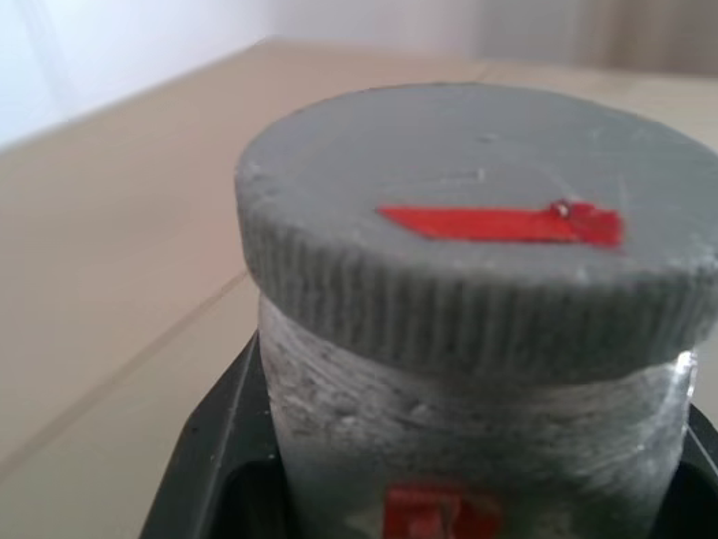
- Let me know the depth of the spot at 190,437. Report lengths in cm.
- 6 cm
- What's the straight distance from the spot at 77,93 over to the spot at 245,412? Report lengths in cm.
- 68 cm
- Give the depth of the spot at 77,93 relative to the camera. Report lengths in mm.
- 630 mm
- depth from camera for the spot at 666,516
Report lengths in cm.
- 6 cm
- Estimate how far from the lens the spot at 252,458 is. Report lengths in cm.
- 6 cm
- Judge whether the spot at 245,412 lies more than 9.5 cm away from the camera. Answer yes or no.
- no
